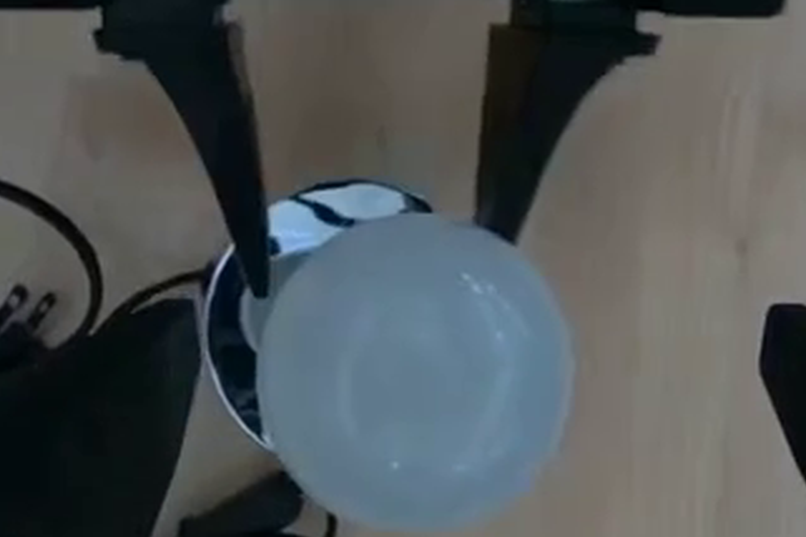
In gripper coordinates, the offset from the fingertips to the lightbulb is 1 cm left, 2 cm down and 3 cm forward.
